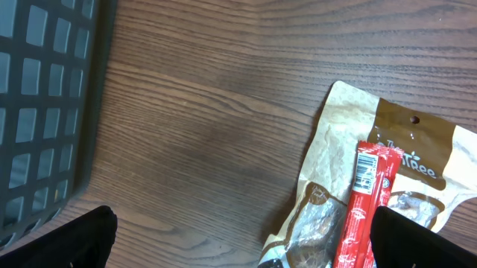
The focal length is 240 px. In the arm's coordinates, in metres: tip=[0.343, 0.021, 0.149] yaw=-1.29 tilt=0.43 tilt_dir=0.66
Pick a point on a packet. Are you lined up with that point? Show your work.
Packet: at (434, 182)
Where the gripper would land: (263, 159)
Error right in the image ≈ 0.148 m
Error up in the image ≈ -0.010 m
Image right, in the arm's axes = (cos(yaw), sin(yaw)) = (cos(-1.29), sin(-1.29)) = (0.277, -0.961)
Image up, in the arm's axes = (-sin(yaw), cos(yaw)) = (0.961, 0.277)
Move = error right · image right + error up · image up = 0.148 · (0.277, -0.961) + (-0.010) · (0.961, 0.277) = (0.031, -0.145) m
New position = tip + move = (0.343, 0.021) + (0.031, -0.145) = (0.374, -0.124) m
Distance to move = √(0.031² + (-0.145)²) = 0.148 m
Lined up (within 0.02 m)? 0.148 ≥ 0.02, so no
